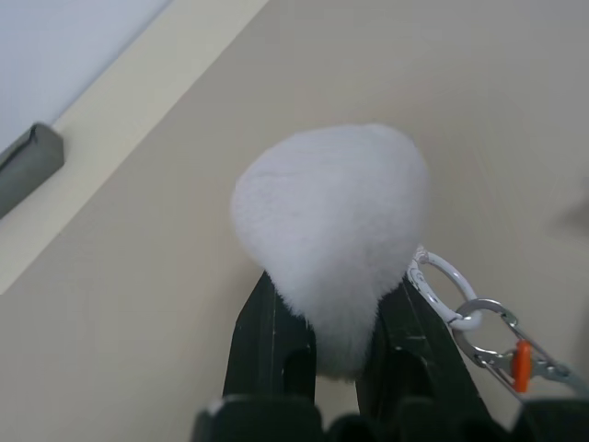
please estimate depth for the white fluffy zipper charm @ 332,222 Approximately 2.5in.
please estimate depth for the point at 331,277 Approximately 2.4in.
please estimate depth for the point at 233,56 Approximately 11.7in.
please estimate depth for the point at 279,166 Approximately 2.9in.
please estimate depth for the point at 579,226 Approximately 4.4in.
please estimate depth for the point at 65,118 Approximately 16.1in.
